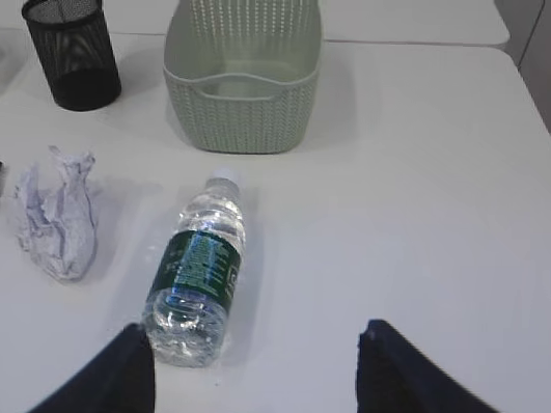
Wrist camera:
| distance, fingertips to the bottle @ <188, 305> (millimetres) | 231 |
| the paper @ <56, 232> z-depth (millimetres) | 418 |
| required lateral move for the paper @ <56, 232> | left |
